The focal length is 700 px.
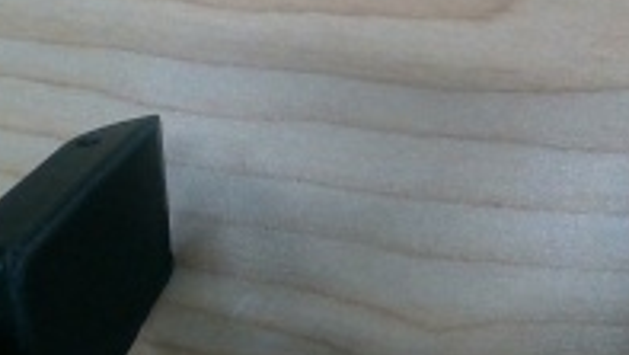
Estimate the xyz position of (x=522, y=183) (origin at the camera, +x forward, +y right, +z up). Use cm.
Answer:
(10.5, 3.2, -0.1)

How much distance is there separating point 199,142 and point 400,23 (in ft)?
0.131

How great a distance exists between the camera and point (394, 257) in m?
0.103

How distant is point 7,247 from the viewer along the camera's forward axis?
6.3 cm

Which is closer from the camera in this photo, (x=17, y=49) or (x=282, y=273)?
(x=282, y=273)

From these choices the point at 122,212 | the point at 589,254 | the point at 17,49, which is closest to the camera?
the point at 122,212

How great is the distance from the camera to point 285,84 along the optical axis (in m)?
0.116

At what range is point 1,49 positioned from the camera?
0.124 metres

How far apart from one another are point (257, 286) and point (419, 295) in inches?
0.92

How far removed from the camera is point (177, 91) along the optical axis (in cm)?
11.7

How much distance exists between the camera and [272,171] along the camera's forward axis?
0.110 meters

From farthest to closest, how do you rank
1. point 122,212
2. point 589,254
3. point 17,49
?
point 17,49, point 589,254, point 122,212

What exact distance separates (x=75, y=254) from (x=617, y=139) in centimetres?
8.2

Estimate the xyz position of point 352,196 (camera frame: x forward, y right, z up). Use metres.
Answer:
(0.107, 0.006, -0.003)

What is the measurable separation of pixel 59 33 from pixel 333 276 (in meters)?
0.066

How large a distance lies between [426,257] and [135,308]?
0.041 metres

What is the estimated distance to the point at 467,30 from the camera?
0.117 metres

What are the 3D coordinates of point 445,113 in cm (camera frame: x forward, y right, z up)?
(11.1, 2.1, 1.0)

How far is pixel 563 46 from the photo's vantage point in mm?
115

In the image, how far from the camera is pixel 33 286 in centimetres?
6.4

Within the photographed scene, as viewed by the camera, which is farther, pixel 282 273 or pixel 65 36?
pixel 65 36

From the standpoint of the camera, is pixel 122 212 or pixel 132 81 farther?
pixel 132 81

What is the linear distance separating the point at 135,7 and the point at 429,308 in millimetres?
74
